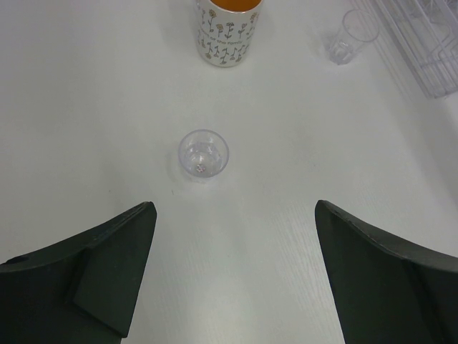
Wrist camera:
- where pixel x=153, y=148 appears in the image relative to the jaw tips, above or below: above
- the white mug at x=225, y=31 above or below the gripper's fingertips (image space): above
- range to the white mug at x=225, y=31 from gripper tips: 31.8 centimeters
